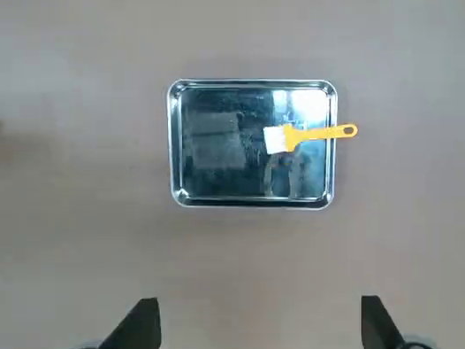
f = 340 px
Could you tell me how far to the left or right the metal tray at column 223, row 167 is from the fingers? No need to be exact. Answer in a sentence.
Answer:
The horizontal offset in the image from the tool tip to the metal tray at column 223, row 167 is 4 inches left.
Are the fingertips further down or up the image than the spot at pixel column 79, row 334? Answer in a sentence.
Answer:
The fingertips are further up in the image.
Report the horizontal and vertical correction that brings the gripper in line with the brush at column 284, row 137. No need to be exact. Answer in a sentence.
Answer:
Relative to where the gripper currently aims, the brush at column 284, row 137 lies 0 inches right and 3 inches up.
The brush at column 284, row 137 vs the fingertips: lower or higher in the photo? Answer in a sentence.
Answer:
The brush at column 284, row 137 is higher in the photo.
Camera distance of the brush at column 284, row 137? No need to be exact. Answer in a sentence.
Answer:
Along the camera's viewing axis, the brush at column 284, row 137 is 22 inches out.
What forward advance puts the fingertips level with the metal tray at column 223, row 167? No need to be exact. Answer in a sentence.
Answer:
Along where the gripper points, the separation between its tips and the metal tray at column 223, row 167 is 17 inches.
